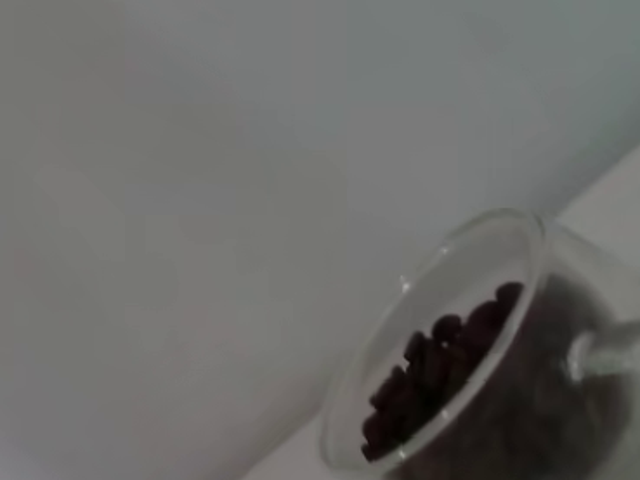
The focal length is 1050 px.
Relative to the camera, the surface at <221, 380> sits at a depth of 55.9cm.
The camera sees the surface at <602, 193> at a depth of 45.4cm.
The camera sees the surface at <262, 160> at a depth of 48.8cm.
Between the surface at <561, 200> and the surface at <87, 427>, the object deeper in the scene is the surface at <87, 427>.
The camera is separated from the surface at <148, 189> by 50.0cm.
The z-distance from the camera to the surface at <0, 129> is 48.6cm.
